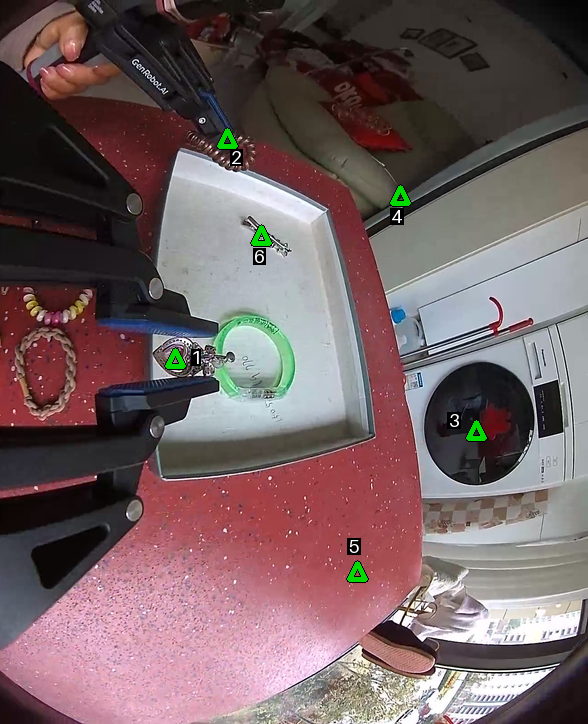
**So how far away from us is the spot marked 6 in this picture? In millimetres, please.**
283

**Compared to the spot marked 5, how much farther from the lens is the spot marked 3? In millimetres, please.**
619

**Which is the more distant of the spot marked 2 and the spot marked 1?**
spot marked 2

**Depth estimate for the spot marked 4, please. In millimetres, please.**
985

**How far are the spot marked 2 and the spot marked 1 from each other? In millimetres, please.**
166

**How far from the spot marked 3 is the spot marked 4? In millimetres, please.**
1030

